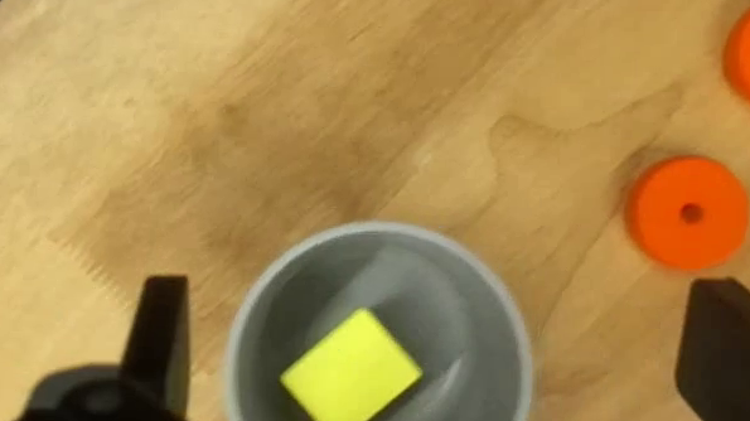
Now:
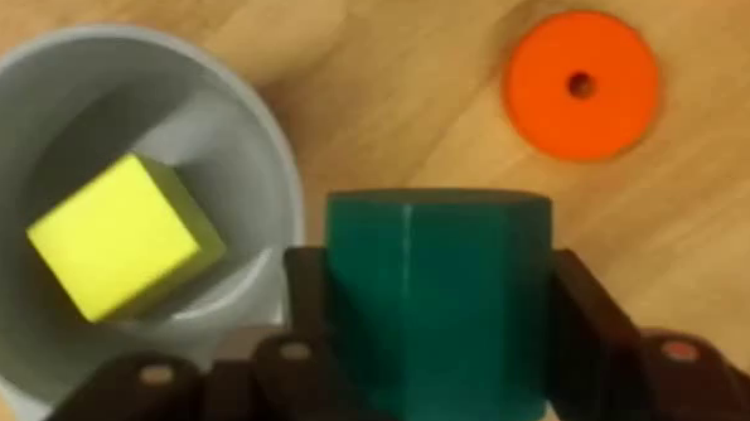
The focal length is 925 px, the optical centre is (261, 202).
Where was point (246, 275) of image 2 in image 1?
[443, 383]
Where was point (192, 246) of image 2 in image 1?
[422, 375]
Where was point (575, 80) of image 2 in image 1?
[686, 209]
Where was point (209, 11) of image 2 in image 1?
[388, 181]
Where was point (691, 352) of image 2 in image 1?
on the gripper
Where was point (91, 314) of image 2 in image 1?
out of view
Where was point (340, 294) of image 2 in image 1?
moved
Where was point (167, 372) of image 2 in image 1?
on the gripper
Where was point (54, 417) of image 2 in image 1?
on the gripper
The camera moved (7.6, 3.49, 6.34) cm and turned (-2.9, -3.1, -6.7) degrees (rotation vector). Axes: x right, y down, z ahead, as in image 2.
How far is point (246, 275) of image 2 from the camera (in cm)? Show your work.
Match in image 1: (443, 383)
Lens distortion: small
Corrected for the turn = (443, 383) rotated by (2.9, 3.1, 6.7) degrees = (474, 360)
Parallax in x = 474 − 246 = 228 px
Pixels from centre = 474 − 261 = 213 px
Depth = (focal length × move right − pixels from centre × move ahead) / parallax = (925 × 7.6 − 213 × 6.34) / 228 = (7030 − 1350.42) / 228 = 5679.58 / 228 = 24.9 cm
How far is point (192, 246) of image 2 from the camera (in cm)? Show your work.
Match in image 1: (422, 375)
Lens distortion: small
Corrected for the turn = (422, 375) rotated by (2.9, 3.1, 6.7) degrees = (454, 349)
Parallax in x = 454 − 192 = 262 px
Pixels from centre = 454 − 261 = 193 px
Depth = (focal length × move right − pixels from centre × move ahead) / parallax = (925 × 7.6 − 193 × 6.34) / 262 = (7030 − 1223.62) / 262 = 5806.38 / 262 = 22.2 cm
